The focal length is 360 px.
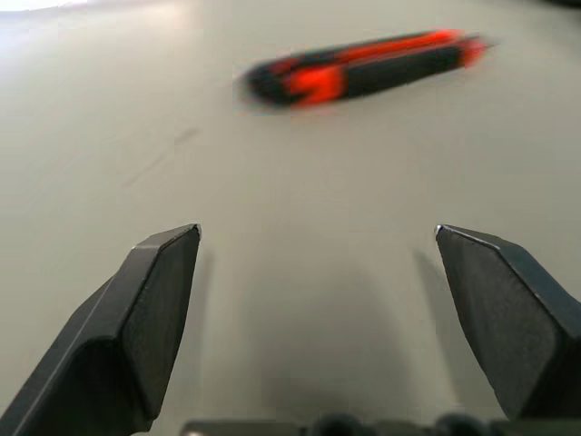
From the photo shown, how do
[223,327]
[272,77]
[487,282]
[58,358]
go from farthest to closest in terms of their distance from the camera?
[272,77] > [223,327] > [487,282] > [58,358]

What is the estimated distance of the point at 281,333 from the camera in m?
0.104

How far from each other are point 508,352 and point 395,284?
47 millimetres

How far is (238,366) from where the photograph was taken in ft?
0.315

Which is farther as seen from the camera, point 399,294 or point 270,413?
point 399,294

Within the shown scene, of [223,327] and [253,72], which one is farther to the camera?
[253,72]

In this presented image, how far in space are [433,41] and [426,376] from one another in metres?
0.182

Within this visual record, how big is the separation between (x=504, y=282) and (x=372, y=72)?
5.70 inches

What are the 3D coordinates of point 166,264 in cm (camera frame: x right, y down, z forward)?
(-2.6, 1.0, 7.7)

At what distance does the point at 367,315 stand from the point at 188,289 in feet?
0.175

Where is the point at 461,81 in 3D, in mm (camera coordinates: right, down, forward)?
(100, -80, 207)

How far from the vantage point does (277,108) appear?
0.187 meters

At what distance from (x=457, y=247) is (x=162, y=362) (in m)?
0.076

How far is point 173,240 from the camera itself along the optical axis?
0.274 feet

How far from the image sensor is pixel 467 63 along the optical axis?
8.40 inches

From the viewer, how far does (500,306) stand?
72 mm

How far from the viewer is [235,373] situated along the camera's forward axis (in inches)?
3.72

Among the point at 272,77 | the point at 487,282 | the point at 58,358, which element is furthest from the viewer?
the point at 272,77

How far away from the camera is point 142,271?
0.069 metres

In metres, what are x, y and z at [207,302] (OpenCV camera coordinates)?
(-0.025, 0.026, 0.108)

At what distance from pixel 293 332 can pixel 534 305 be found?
0.062 m

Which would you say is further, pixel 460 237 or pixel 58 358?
pixel 460 237

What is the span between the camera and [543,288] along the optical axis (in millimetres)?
64
